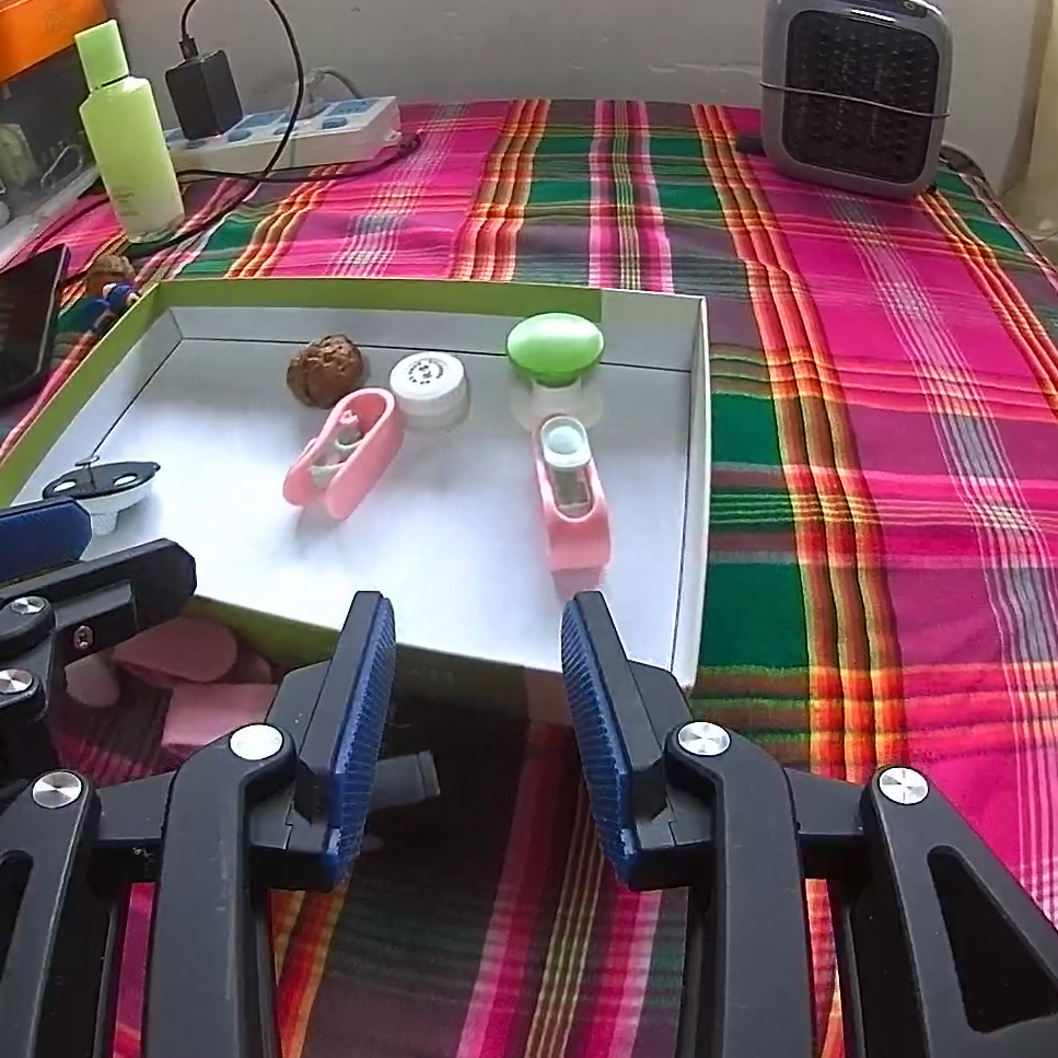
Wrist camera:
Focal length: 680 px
Is the pink-and-mint clip @ x=357, y=443's width bigger than 50 mm? (yes/no)
No
Can the hand, opened 45 mm, get around the white jar lid @ x=430, y=384? (yes/no)
Yes
If you measured from the camera, would the white jar lid @ x=430, y=384 or the green bottle @ x=120, y=112 be closer?
The white jar lid
The pink-and-mint clip @ x=357, y=443 is how far from the camera? I need it in mm.
Approx. 225 mm
The pink-and-mint clip @ x=357, y=443 length? I need it in mm.
Approx. 47 mm
